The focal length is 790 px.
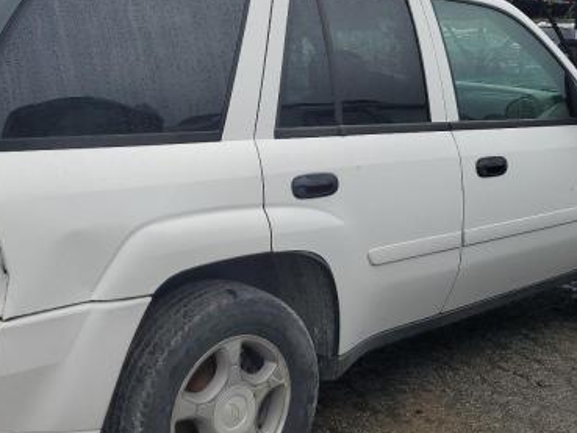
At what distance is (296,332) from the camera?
2.65m

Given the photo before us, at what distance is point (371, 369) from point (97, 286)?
2.00 meters

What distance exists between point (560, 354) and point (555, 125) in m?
1.19

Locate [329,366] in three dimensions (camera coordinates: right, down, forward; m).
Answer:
(0.15, 0.55, 2.97)

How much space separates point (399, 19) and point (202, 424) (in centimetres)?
173

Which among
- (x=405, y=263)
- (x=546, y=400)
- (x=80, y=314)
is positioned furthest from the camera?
(x=546, y=400)

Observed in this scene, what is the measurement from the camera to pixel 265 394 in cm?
266

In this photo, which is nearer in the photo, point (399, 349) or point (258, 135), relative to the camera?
point (258, 135)

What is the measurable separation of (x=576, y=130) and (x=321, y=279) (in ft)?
5.55

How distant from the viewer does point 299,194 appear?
2.63 m

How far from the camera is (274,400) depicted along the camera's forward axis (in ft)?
8.86

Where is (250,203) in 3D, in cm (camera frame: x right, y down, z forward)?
(-12, -4, 249)

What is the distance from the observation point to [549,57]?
3.85m

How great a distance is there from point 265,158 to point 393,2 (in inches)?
40.6

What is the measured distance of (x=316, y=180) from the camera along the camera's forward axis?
2.68 metres

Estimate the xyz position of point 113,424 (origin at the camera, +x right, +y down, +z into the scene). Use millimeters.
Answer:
(-517, 613, 2328)

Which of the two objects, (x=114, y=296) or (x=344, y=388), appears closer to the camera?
(x=114, y=296)

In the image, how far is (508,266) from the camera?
11.7 ft

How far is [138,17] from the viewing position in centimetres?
238

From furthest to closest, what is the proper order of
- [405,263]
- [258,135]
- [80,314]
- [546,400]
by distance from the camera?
[546,400]
[405,263]
[258,135]
[80,314]

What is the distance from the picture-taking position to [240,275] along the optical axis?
2.71 metres

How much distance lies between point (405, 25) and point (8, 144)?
1.74 metres

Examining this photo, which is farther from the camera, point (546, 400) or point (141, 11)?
point (546, 400)
